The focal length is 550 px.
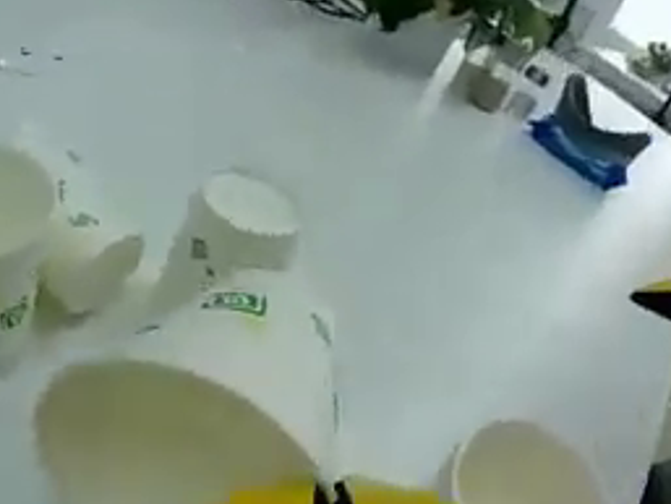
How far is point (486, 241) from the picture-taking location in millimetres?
510

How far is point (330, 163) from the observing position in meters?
0.51

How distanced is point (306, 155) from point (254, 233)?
269 mm

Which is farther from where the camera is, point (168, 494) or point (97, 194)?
point (97, 194)

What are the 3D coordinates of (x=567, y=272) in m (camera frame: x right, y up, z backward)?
(0.238, -0.024, -0.533)

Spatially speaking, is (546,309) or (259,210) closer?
(259,210)

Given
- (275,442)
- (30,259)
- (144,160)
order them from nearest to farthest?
(275,442), (30,259), (144,160)

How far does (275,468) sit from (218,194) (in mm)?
167

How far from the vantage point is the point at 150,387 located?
0.359ft

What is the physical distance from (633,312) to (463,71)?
51.3cm

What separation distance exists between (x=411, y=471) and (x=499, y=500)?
3.34 inches

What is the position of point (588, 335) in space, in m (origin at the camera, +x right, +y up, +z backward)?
(0.226, -0.077, -0.455)

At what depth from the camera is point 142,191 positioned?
369mm

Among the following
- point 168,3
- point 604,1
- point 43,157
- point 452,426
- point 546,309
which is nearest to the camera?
point 43,157

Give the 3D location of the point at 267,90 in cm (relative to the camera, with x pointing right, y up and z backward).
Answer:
(-7.4, 17.6, -58.3)

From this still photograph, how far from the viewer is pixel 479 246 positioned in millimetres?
498

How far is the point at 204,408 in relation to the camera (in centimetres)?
11.0

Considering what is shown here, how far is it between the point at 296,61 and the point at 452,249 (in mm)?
358

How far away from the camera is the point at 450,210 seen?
53.2cm

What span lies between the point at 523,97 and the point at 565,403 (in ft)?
2.12

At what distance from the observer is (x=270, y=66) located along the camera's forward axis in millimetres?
642

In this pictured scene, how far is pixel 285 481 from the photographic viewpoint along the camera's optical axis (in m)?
0.11

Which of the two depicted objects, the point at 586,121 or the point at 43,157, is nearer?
the point at 43,157
